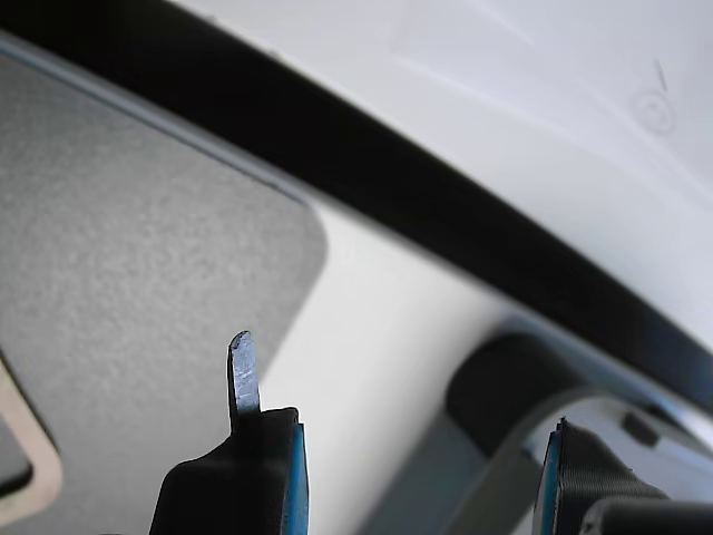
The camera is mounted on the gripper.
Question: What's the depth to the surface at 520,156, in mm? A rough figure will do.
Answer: 330 millimeters.

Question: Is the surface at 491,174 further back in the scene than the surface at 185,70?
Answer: Yes.

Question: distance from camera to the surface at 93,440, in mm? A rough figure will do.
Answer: 265 millimeters.

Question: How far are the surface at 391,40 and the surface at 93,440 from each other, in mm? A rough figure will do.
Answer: 192 millimeters.

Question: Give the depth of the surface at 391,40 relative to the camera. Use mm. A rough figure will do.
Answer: 288 millimeters.

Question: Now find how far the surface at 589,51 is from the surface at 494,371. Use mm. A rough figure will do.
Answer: 150 millimeters.

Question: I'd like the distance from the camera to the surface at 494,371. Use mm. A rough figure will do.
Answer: 308 millimeters.

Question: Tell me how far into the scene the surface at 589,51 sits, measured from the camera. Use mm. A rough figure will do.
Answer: 321 millimeters.

